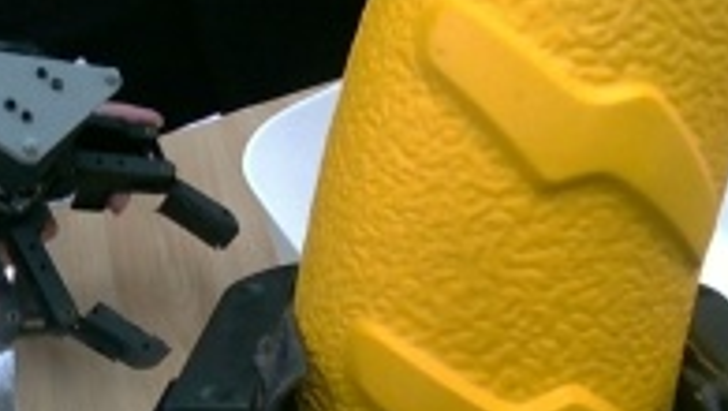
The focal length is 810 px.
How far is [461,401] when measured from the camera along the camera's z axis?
7.1 cm

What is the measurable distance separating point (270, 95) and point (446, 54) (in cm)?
143.8

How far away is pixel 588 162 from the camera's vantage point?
0.224ft

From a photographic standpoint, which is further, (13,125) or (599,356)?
(13,125)

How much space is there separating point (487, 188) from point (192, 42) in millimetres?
1387

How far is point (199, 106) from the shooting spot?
1.460m

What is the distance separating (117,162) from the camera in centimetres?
40.4

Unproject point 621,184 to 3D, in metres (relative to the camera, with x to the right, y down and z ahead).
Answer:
(0.022, -0.002, 0.069)

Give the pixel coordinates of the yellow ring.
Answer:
(524, 267)

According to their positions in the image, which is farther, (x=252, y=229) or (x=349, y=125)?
(x=252, y=229)

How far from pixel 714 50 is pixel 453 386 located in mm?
36

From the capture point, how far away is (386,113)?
7.4 cm

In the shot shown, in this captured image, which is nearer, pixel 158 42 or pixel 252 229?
pixel 252 229

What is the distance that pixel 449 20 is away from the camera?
70 millimetres

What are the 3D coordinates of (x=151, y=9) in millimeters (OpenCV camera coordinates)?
(-335, -307, 1337)

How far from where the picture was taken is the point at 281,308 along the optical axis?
9.1cm

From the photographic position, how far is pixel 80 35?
4.278 feet
